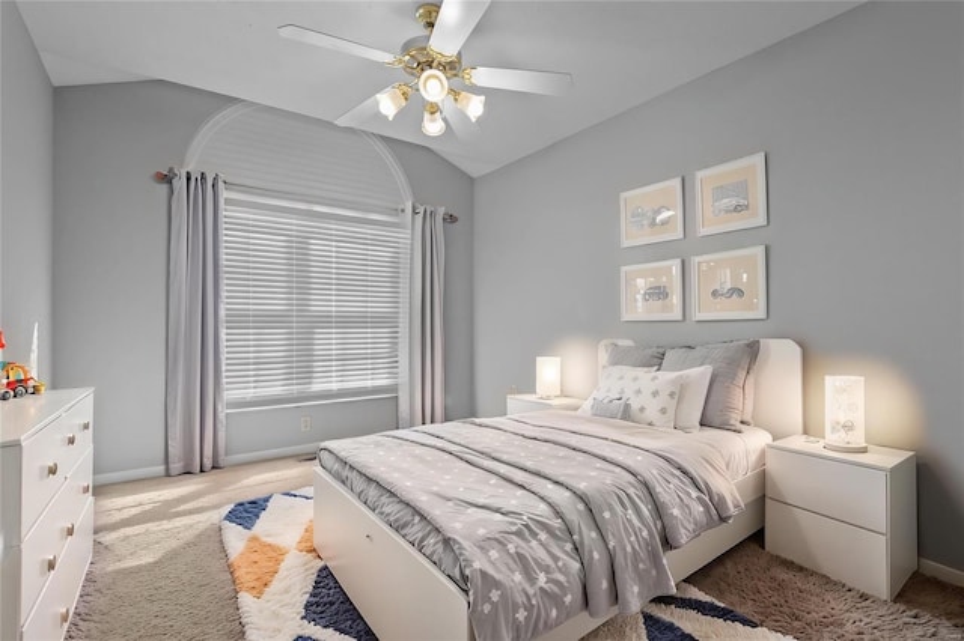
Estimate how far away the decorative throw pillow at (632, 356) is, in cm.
310.6
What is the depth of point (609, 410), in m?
2.725
